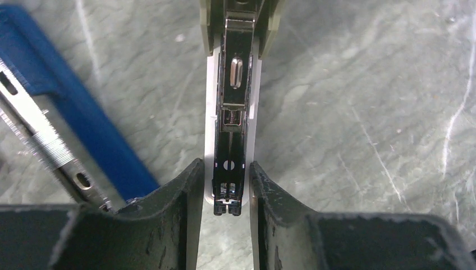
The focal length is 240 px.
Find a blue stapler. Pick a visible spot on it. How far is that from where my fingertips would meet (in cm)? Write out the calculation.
Where the fingertips would meet: at (227, 165), depth ≈ 14.9 cm
Blue stapler: at (37, 74), depth ≈ 11.9 cm
Ahead = object depth - fingertip depth = 11.9 - 14.9 = -3.0 cm
Right of the fingertips ≈ -9.3 cm
Down from the fingertips ≈ -4.8 cm
Distance = sqrt(ahead^2 + right^2 + down^2) = sqrt((-3.0)^2 + (-9.3)^2 + (-4.8)^2) = 10.9 cm
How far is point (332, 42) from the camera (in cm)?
14.3
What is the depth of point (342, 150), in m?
0.16
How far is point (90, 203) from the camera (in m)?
0.13
